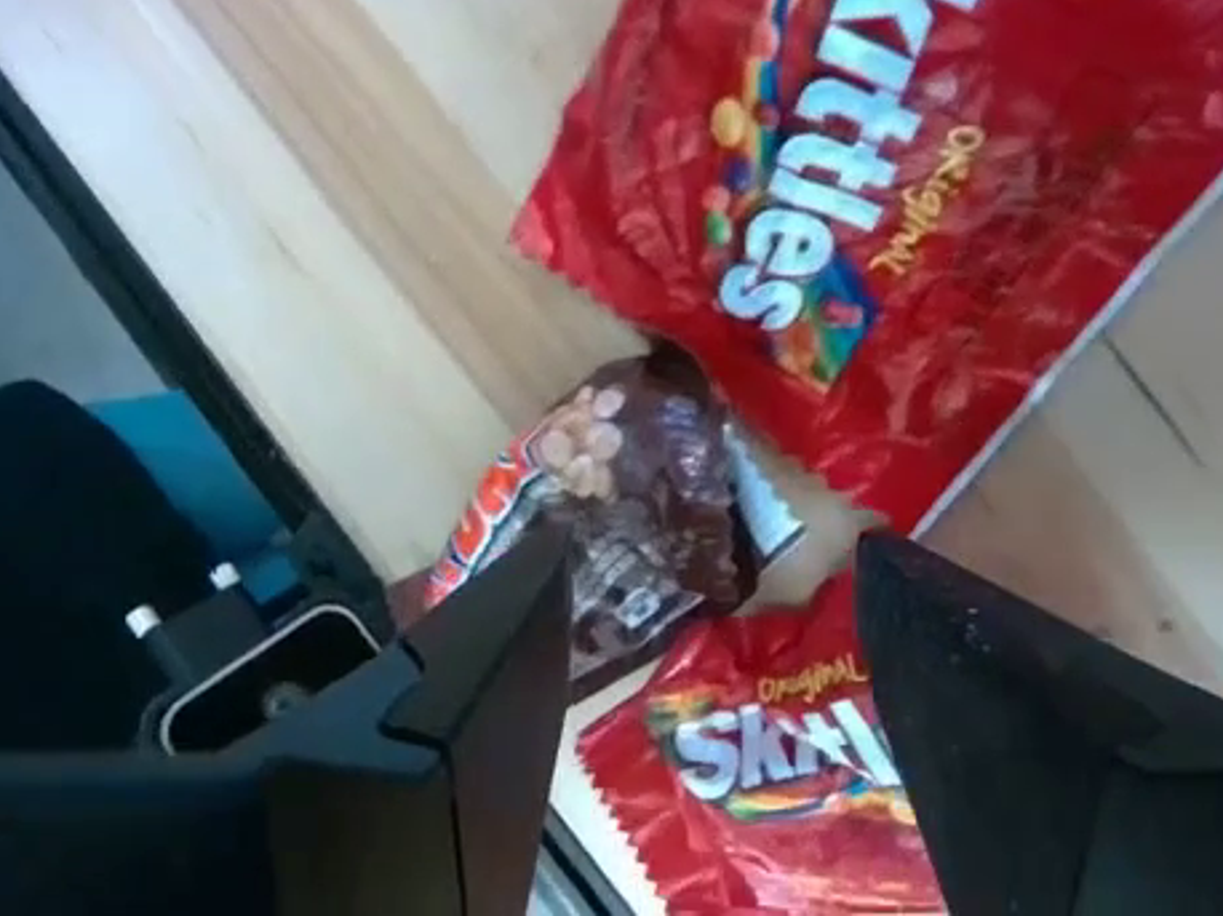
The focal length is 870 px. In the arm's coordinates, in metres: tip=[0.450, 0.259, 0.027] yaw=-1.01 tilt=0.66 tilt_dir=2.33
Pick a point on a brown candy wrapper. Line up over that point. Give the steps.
Brown candy wrapper: pixel (615, 471)
Spot straight below the gripper: (798, 523)
Error right in the picture ~ -0.021 m
Error up in the picture ~ 0.008 m
Picture right, in the arm's axes = (cos(yaw), sin(yaw)) = (cos(-1.01), sin(-1.01)) = (0.532, -0.847)
Picture up, in the arm's axes = (-sin(yaw), cos(yaw)) = (0.847, 0.532)
Move = error right * picture right + error up * picture up = -0.021 * (0.532, -0.847) + 0.008 * (0.847, 0.532) = (-0.004, 0.022) m
New position = tip + move = (0.450, 0.259) + (-0.004, 0.022) = (0.446, 0.281) m
Distance to move = sqrt((-0.004)**2 + 0.022**2) = 0.022 m
Lined up before moving (within 0.02 m)? 0.022 >= 0.02, so no
